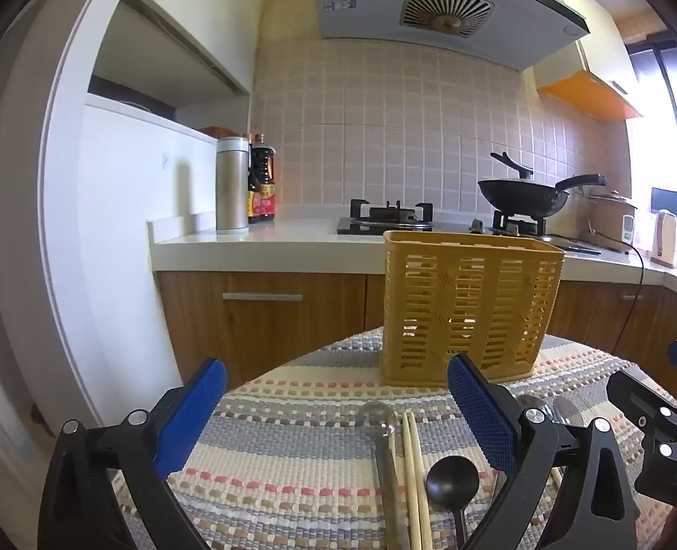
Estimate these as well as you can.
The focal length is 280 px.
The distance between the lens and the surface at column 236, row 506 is 13 centimeters.
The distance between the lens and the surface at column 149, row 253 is 43 centimeters.
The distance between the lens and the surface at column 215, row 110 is 86 centimeters.
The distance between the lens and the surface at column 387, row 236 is 25 centimeters.
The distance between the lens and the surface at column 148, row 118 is 36 centimeters.
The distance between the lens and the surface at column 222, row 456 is 17 centimeters.
